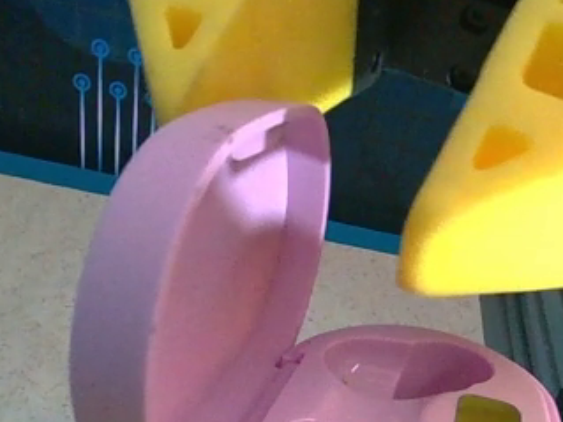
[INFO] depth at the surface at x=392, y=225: 0.735 m.
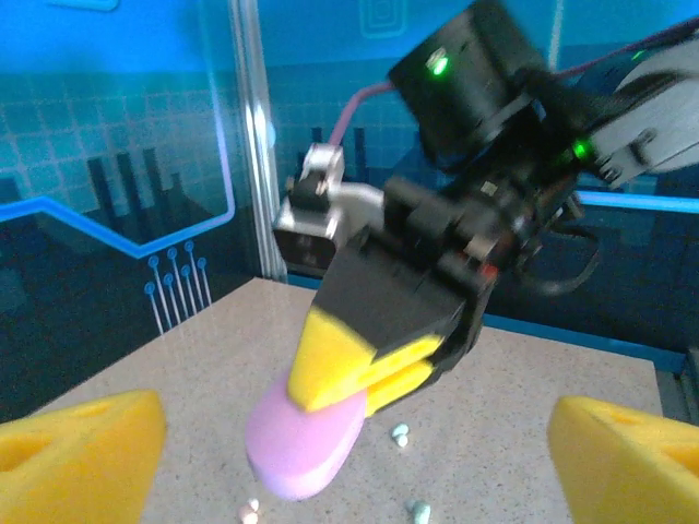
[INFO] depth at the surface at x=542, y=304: 0.678 m.
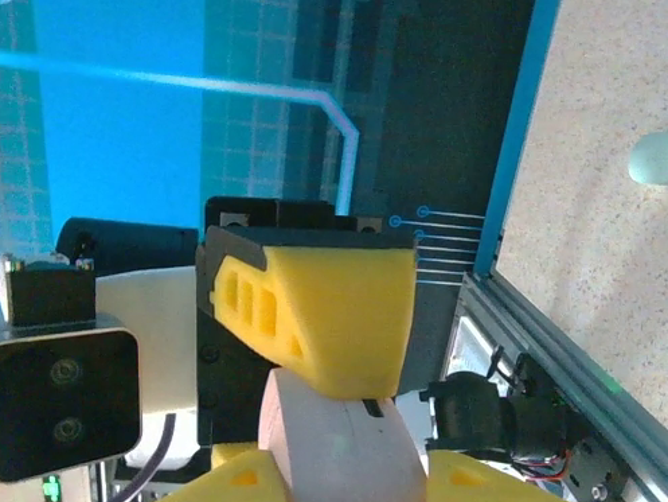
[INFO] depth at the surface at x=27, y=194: 0.699 m.
